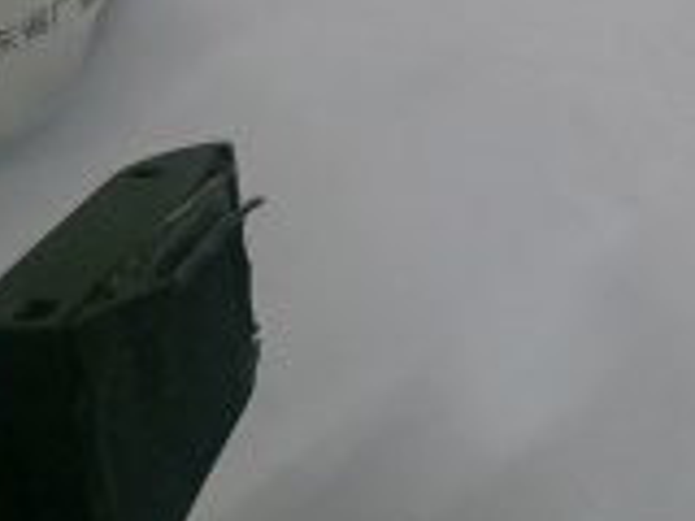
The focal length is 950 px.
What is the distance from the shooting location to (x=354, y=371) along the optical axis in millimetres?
140

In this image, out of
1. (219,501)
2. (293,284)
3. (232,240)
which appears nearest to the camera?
(232,240)

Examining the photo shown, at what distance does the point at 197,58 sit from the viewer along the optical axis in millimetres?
180

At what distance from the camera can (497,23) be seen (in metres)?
0.189

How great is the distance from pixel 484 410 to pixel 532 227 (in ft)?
0.119

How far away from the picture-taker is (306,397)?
0.137m

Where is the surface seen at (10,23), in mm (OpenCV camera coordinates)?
(-49, -35, 150)

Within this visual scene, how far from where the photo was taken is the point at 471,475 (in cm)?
13.0

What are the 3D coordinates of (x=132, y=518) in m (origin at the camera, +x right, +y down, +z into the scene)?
(-0.017, 0.021, 0.080)

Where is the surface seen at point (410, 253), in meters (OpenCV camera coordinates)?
(0.011, -0.001, 0.153)

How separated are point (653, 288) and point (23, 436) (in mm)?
105

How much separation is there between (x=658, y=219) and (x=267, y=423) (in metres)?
0.075

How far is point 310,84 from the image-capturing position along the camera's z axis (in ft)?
0.580

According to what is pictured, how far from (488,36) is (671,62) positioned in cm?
3.8

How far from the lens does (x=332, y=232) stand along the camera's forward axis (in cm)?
15.6

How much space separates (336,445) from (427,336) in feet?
0.073

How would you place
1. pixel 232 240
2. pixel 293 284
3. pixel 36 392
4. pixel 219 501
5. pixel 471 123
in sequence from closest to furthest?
pixel 36 392
pixel 232 240
pixel 219 501
pixel 293 284
pixel 471 123

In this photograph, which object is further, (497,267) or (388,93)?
(388,93)

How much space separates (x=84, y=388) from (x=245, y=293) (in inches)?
1.16

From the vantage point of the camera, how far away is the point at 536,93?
0.580 ft

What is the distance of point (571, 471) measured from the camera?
0.130m

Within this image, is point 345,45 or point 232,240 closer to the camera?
point 232,240

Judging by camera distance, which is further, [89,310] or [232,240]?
[232,240]
